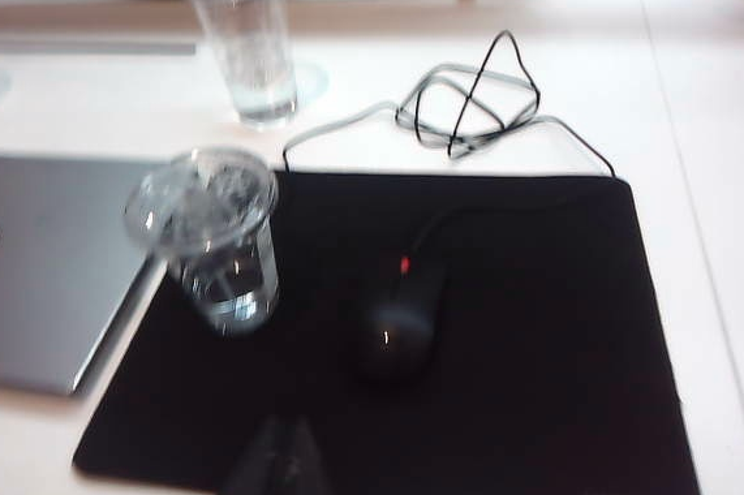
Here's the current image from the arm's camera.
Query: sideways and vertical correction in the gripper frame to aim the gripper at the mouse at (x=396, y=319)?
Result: right: 3.8 cm; down: 17.6 cm
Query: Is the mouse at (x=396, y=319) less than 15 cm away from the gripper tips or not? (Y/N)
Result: N
